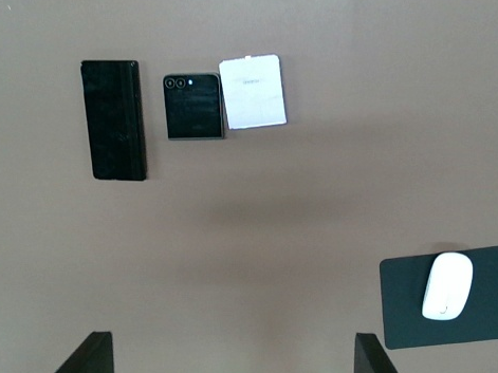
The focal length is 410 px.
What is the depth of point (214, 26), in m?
0.495
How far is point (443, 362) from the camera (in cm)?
64.3
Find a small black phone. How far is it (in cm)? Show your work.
Position in the image: (195, 111)
Edges: (192, 74), (194, 139)
Apparent size = √((194 - 192)² + (139 - 74)²) = 65 px
Actual size ≈ 8.0 cm
Depth = focal length × actual size / apparent size = 410 × 8.0 / 65 = 50.5 cm
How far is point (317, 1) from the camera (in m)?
0.478
